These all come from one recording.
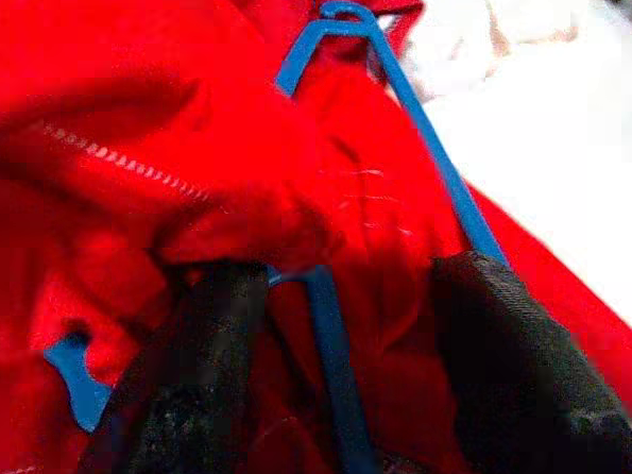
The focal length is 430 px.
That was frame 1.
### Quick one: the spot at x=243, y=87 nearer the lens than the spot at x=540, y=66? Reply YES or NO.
YES.

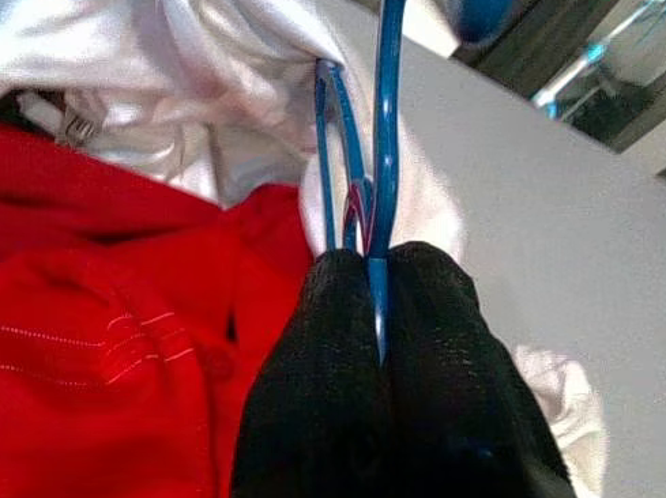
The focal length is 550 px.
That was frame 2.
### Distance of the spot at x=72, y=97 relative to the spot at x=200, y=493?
~196 mm

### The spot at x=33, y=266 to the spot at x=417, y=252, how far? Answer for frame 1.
Approximately 82 mm.

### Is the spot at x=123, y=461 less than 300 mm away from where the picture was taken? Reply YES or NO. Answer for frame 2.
YES.

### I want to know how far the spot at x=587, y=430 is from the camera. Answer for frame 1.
I'd estimate 56 mm.

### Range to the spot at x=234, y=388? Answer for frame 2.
About 210 mm from the camera.

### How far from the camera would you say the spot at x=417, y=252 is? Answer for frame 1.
About 106 mm from the camera.

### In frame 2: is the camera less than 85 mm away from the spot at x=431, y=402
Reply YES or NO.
YES.

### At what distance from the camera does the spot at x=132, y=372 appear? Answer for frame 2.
Around 179 mm.

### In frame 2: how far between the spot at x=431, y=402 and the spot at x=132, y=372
Looks like 139 mm.

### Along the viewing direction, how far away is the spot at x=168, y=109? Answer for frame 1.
71 mm from the camera.

